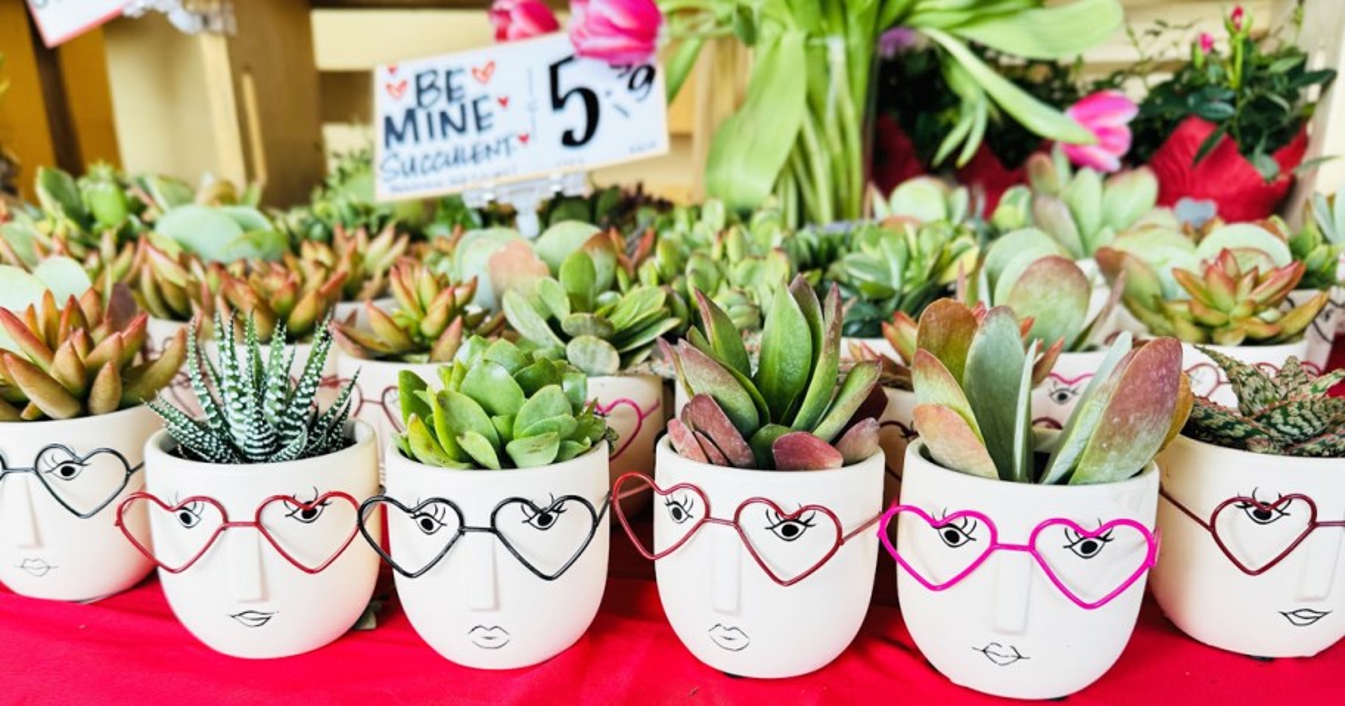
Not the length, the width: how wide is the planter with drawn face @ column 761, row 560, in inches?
2.8 inches
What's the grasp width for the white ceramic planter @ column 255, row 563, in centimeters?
8.1 centimeters
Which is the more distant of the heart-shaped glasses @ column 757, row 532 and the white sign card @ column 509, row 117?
the white sign card
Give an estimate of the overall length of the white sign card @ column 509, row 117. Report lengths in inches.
7.9 inches
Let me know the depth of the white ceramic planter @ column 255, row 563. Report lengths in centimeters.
35.8 centimeters
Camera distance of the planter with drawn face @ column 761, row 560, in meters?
0.340 meters
